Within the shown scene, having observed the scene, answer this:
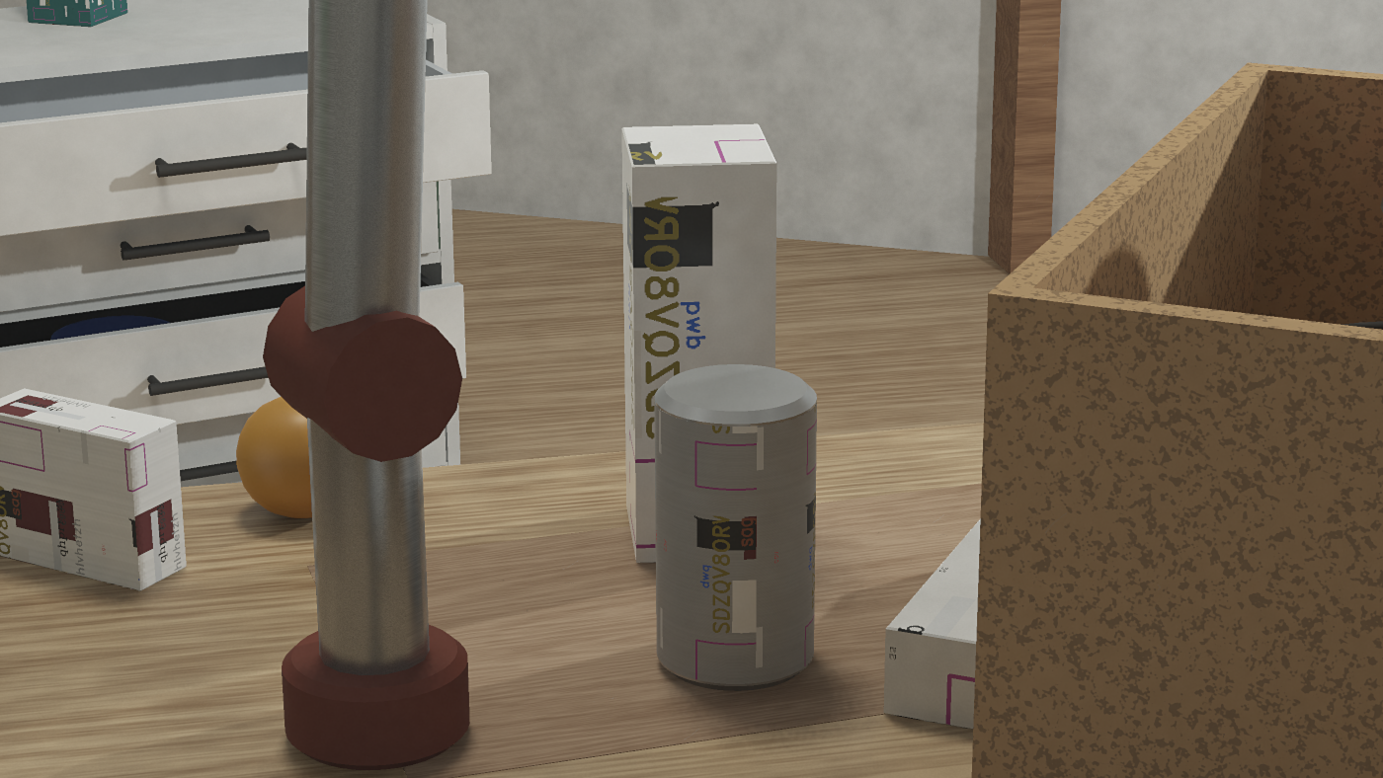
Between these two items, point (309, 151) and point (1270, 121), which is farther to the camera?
point (1270, 121)

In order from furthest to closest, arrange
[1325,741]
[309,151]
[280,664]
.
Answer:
[280,664] → [309,151] → [1325,741]

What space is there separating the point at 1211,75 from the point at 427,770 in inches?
113.27

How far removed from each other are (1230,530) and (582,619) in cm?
37.8

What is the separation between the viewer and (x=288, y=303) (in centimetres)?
103.6

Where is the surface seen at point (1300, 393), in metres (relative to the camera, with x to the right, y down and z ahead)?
(0.193, 0.001, 0.861)

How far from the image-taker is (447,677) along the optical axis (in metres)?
1.054

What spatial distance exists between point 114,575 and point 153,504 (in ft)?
0.125

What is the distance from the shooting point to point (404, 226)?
100.0cm

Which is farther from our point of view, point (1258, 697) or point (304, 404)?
point (304, 404)

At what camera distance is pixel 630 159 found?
1.192 m

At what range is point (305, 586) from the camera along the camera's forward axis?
122.0 cm

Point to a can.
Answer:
[735,525]

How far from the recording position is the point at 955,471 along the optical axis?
1.354 meters

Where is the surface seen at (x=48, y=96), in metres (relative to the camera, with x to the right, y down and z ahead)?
(-0.618, -0.282, 2.615)

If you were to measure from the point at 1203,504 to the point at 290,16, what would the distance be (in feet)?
6.323

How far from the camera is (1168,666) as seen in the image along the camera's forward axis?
2.980 ft

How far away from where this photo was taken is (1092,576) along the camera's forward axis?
0.909 m
